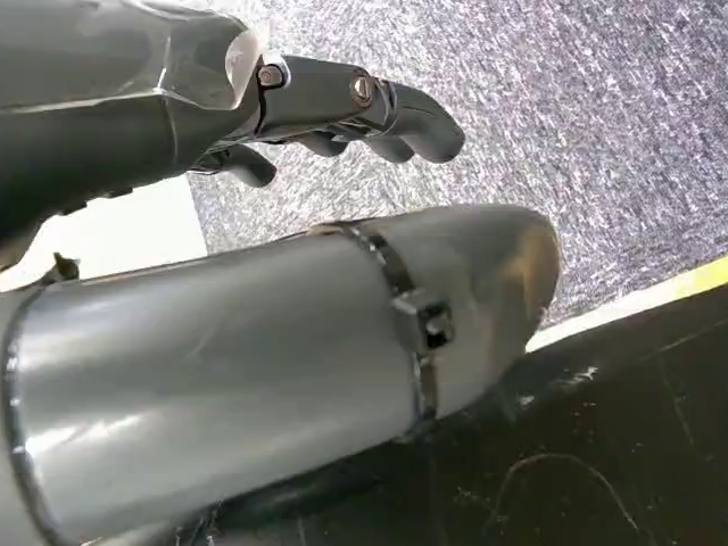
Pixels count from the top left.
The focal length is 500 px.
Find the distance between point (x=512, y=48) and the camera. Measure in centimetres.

61.2 cm

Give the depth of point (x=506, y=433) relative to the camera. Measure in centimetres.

7.4 cm

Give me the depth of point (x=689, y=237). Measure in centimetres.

49.1 cm

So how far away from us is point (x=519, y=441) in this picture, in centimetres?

7.4 cm

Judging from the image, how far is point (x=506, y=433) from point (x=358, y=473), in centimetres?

2.3 cm

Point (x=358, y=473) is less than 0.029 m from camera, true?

no

